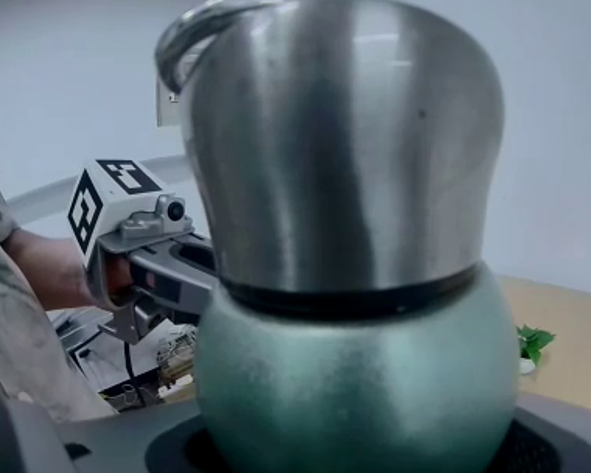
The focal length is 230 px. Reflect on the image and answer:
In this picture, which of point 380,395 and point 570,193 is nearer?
point 380,395

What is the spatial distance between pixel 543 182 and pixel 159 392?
7.473 ft

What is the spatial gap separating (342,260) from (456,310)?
0.125 feet

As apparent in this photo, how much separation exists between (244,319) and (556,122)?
1.04 m

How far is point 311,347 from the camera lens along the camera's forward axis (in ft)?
0.21

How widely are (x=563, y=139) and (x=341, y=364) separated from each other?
101.1 cm

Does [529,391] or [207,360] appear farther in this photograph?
[529,391]

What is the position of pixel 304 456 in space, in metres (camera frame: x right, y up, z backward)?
(-0.002, -0.065, -0.054)

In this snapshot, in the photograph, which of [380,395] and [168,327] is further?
[168,327]

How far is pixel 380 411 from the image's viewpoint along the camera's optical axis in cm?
5.1

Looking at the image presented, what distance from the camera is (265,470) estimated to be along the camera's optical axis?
0.194ft

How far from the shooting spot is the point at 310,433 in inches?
2.15

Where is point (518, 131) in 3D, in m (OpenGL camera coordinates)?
(0.758, 0.429, -0.587)

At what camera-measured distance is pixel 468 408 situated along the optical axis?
46 millimetres

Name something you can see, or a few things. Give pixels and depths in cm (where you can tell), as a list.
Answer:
- steel lid (339, 143)
- green travel cup (355, 406): 5.4 cm

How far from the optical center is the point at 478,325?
5.3 cm

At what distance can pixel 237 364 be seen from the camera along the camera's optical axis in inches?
2.77

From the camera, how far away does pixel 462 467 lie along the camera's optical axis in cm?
4.1
